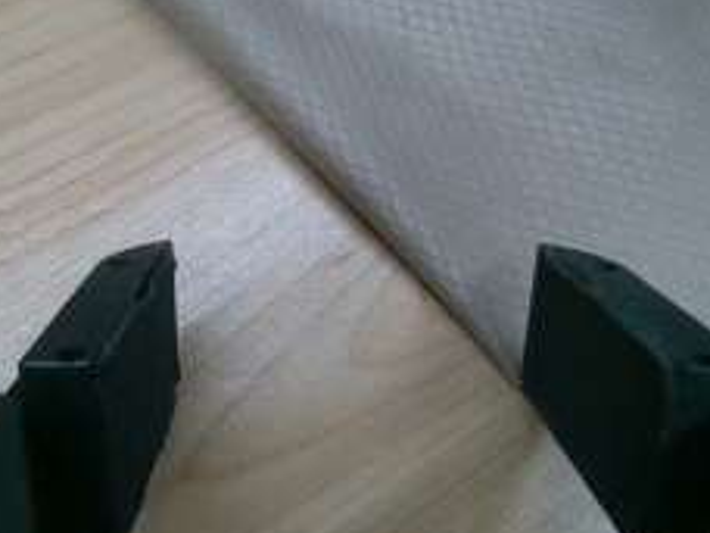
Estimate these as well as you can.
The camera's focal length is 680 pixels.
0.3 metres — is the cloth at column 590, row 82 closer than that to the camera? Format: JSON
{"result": true}
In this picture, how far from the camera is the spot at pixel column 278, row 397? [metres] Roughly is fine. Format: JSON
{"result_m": 0.10}
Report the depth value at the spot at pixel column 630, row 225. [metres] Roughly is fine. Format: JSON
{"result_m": 0.12}
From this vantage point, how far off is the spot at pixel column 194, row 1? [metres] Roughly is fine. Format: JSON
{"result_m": 0.13}
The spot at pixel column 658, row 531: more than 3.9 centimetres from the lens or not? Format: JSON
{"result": true}
